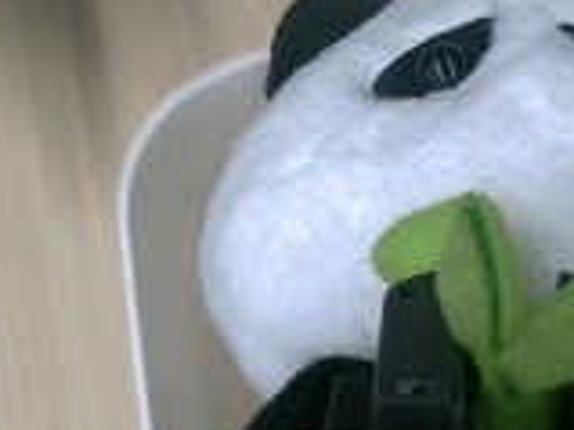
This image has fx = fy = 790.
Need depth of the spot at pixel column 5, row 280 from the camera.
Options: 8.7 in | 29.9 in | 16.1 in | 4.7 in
16.1 in

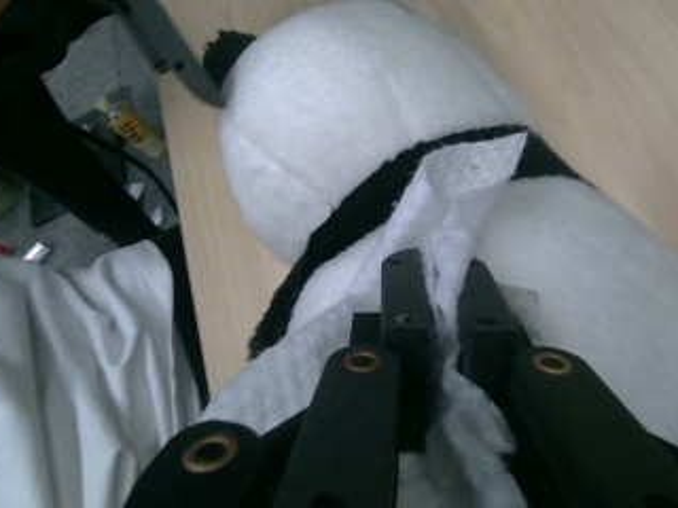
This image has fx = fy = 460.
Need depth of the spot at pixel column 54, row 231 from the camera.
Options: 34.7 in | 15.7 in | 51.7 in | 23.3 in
51.7 in

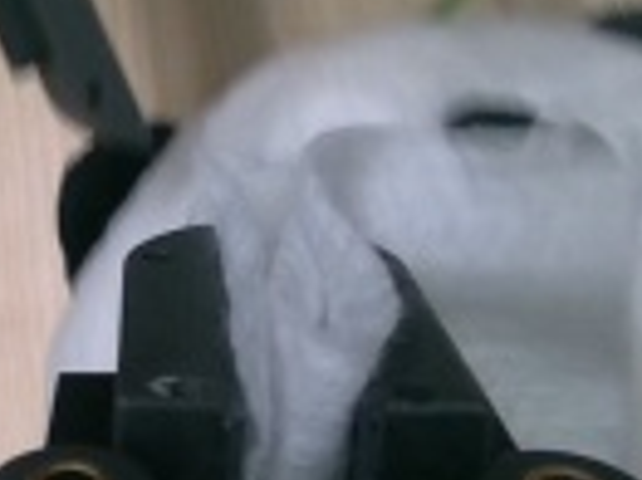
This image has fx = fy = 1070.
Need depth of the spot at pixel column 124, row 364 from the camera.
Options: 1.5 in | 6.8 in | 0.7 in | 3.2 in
3.2 in

